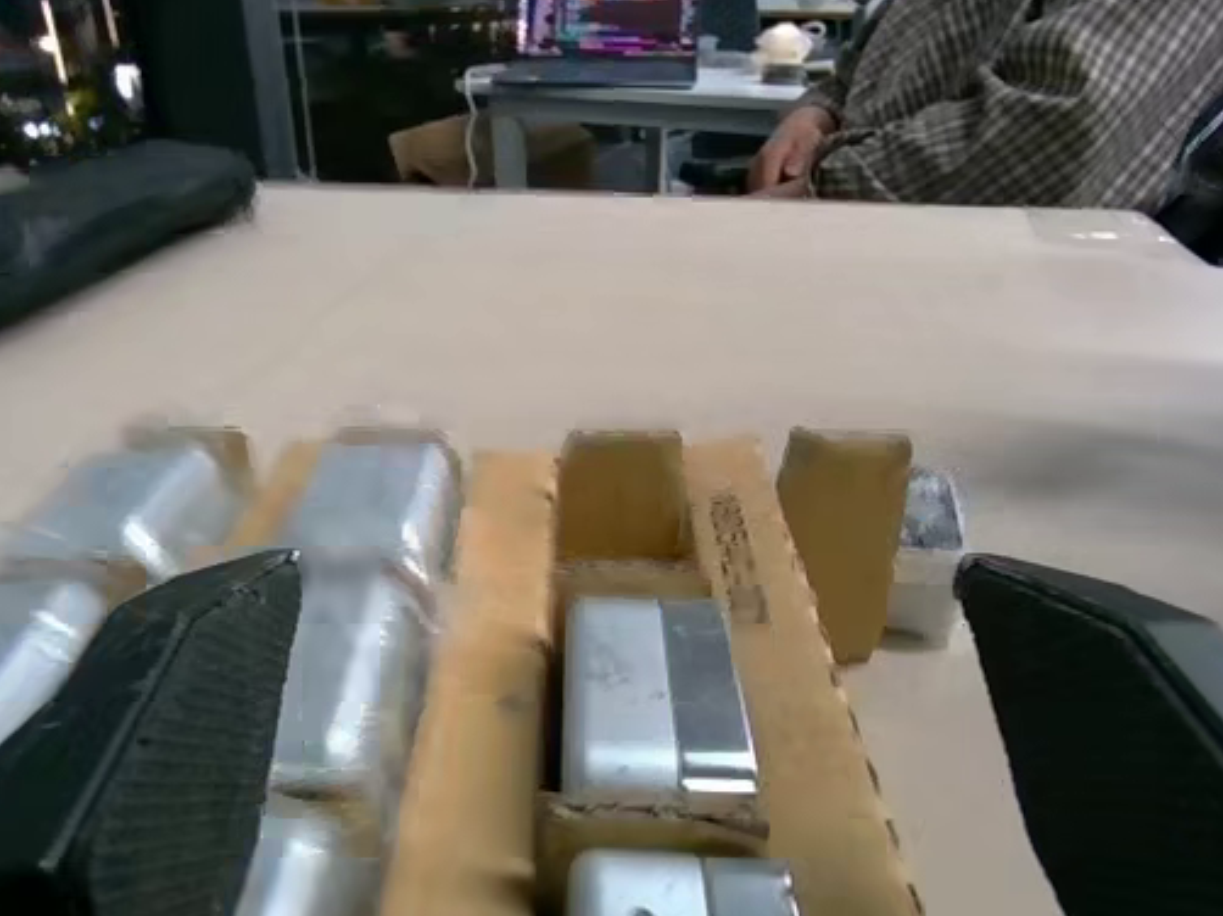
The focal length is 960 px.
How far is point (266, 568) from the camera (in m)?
0.094
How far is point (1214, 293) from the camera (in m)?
0.414
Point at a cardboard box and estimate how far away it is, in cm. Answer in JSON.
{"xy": [637, 512], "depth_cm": 19.1}
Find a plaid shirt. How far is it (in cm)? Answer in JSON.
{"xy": [1036, 69], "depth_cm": 69.7}
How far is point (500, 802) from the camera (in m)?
0.114
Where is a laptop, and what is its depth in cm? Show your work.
Position in the image: (610, 1)
Endpoints: (520, 9), (700, 9)
Size in pixels = 700 - 520 = 180 px
True size ~ 28.4 cm
Depth = focal length * true size / size in pixels = 960 * 28.4 / 180 = 151.5 cm
